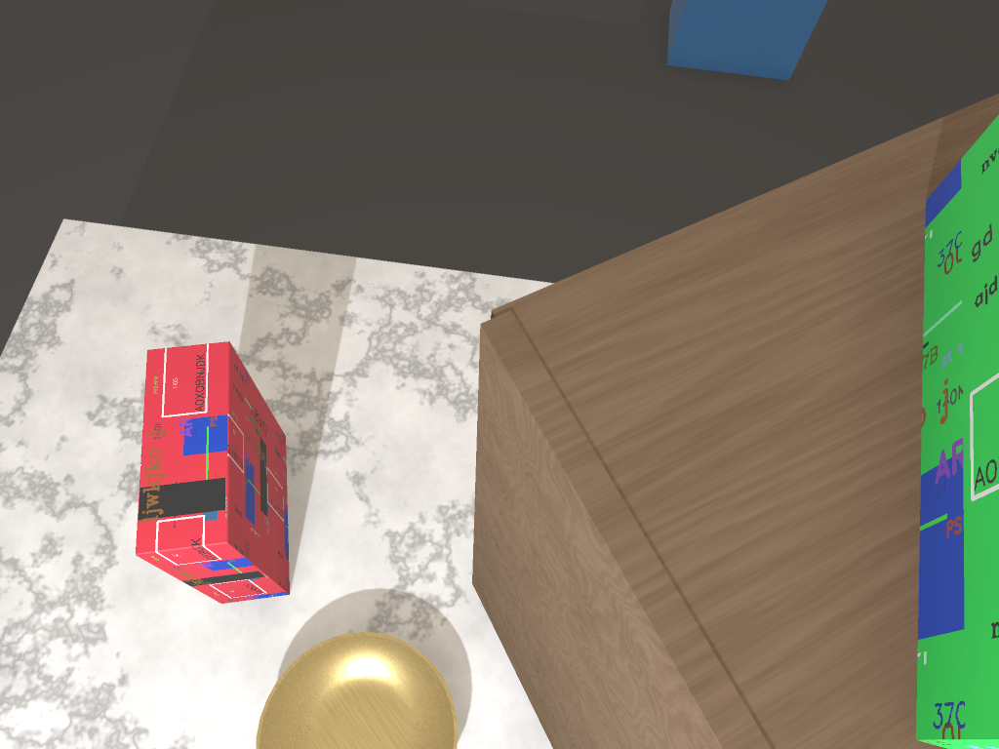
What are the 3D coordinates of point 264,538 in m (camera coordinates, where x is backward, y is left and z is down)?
(-0.645, 0.195, 0.137)

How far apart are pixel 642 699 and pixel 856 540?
99 millimetres

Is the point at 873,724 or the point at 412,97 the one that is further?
the point at 412,97

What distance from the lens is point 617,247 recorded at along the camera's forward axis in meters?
1.779

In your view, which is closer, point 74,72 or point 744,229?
point 744,229

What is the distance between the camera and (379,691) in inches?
26.97

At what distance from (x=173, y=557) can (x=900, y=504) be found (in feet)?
1.555

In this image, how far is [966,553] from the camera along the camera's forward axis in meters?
0.222

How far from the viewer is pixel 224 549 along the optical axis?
548 mm

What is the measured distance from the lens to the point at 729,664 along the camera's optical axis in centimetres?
23.2

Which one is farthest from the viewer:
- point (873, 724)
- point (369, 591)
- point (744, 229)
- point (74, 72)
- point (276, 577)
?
point (74, 72)

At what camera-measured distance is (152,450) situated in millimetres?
561

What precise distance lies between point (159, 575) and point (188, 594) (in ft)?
0.112

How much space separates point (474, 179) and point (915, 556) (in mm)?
1692

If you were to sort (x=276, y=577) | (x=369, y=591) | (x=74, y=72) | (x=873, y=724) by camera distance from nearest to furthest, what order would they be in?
1. (x=873, y=724)
2. (x=276, y=577)
3. (x=369, y=591)
4. (x=74, y=72)

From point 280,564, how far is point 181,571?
11.9cm

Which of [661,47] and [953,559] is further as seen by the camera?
[661,47]

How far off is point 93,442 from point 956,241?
2.521 ft

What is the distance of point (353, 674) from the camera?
0.688m

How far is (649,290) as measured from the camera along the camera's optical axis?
0.288 m

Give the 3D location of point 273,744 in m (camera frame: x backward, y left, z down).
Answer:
(-0.649, 0.189, 0.310)

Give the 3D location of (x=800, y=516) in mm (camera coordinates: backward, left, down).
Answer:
(-253, -98, 46)

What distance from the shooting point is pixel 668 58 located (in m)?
2.012
